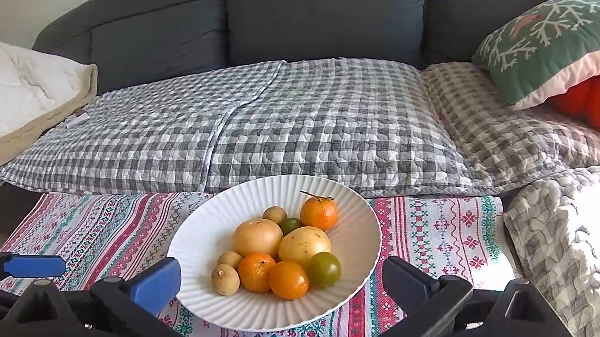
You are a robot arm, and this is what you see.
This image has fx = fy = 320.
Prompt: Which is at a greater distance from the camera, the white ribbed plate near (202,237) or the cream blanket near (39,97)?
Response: cream blanket

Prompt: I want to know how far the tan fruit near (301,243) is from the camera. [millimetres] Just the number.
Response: 288

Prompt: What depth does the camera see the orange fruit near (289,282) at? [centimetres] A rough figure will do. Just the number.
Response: 26

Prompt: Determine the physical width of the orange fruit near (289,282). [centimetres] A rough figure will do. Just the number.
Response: 3

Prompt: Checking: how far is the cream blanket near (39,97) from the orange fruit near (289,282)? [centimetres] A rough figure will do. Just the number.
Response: 128

